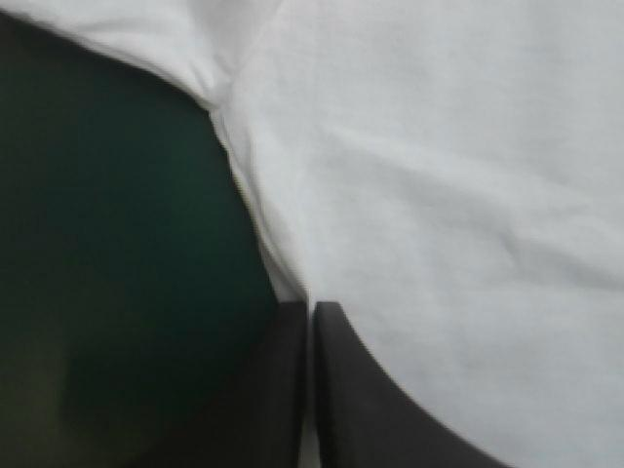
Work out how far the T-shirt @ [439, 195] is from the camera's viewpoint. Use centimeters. 12.2 cm
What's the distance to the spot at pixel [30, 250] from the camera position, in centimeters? 11.4 cm
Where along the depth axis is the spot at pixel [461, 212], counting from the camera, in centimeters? 12.3 cm
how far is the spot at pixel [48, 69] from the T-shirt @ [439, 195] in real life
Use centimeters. 10.0 cm
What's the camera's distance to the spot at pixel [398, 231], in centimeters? 12.2 cm
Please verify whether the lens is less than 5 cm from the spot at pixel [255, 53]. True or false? false
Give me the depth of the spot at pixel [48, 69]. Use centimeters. 11.7 cm
